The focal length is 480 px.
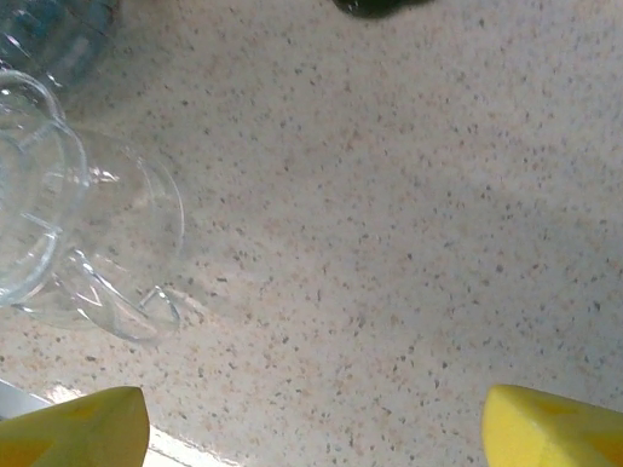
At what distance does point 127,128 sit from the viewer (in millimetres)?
287

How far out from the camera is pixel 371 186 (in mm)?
264

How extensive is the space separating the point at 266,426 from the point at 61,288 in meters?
0.142

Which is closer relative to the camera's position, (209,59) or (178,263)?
(178,263)

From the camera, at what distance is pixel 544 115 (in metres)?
0.262

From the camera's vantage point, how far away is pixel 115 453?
0.261 feet

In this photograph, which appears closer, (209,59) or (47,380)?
(47,380)

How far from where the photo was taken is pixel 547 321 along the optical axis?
0.241m

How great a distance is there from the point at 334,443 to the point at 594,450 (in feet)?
0.630

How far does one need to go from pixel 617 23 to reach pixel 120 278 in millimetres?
317

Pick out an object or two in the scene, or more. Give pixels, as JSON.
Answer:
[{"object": "handled clear dripper", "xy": [75, 241]}]

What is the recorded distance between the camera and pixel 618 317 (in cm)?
23.8

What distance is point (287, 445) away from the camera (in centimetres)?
24.2

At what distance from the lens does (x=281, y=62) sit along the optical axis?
0.285m

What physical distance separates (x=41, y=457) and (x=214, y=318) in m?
0.196

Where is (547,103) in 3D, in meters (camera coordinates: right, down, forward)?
(0.131, -0.072, 0.263)

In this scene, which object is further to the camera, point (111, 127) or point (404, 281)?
point (111, 127)

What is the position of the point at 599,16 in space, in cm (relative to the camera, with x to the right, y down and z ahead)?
(16.4, -12.4, 27.0)
